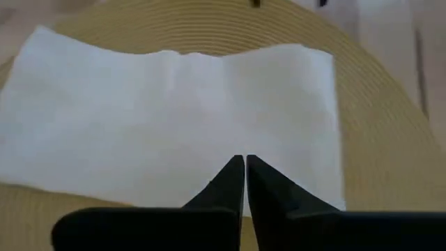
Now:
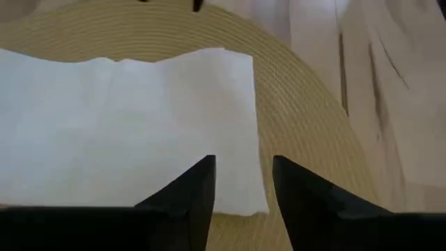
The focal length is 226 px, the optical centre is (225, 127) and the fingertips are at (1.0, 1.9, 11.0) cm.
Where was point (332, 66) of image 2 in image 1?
[408, 67]
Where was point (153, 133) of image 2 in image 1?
[222, 131]
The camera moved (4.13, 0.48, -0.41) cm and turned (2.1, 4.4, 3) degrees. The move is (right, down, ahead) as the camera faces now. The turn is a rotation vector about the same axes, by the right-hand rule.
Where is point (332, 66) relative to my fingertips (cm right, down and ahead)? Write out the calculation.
Match in image 1: (408, 67)
Lens distortion: small
Without the rotation = (408, 67) rotated by (-2.1, -4.4, -3) degrees = (377, 70)
Disparity in x = 377 - 332 = 45 px
Pixels from centre = 377 - 225 = 152 px
Depth = (focal length * move right - pixels from centre * move ahead) / disparity = (226 * 4.13 - 152 * (-0.41)) / 45 = (933.38 - (-62.32)) / 45 = 995.7 / 45 = 22.1 cm
Right of the camera = (x - centre x) * depth / focal length = (332 - 225) * 22.1 / 226 = 10.5 cm
Down from the camera = (y - centre y) * depth / focal length = (66 - 127) * 22.1 / 226 = -6.0 cm
From the fingertips = (right, down, depth) - fingertips = (10.5, -6.0, 22.1) - (1.0, 1.9, 11.0) = (9.5, -7.9, 11.1) cm
Between the fingers? no
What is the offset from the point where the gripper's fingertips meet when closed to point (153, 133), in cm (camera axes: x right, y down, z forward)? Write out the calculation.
Match in image 1: (222, 131)
Lens distortion: small
Without the rotation = (222, 131) rotated by (-2.1, -4.4, -3) degrees = (205, 140)
Disparity in x = 205 - 153 = 52 px
Pixels from centre = 205 - 225 = -20 px
Depth = (focal length * move right - pixels from centre * move ahead) / disparity = (226 * 4.13 - (-20) * (-0.41)) / 52 = (933.38 - 8.2) / 52 = 925.18 / 52 = 17.8 cm
Right of the camera = (x - centre x) * depth / focal length = (153 - 225) * 17.8 / 226 = -5.7 cm
Down from the camera = (y - centre y) * depth / focal length = (133 - 127) * 17.8 / 226 = 0.5 cm
From the fingertips = (right, down, depth) - fingertips = (-5.7, 0.5, 17.8) - (1.0, 1.9, 11.0) = (-6.7, -1.4, 6.8) cm
Between the fingers? no
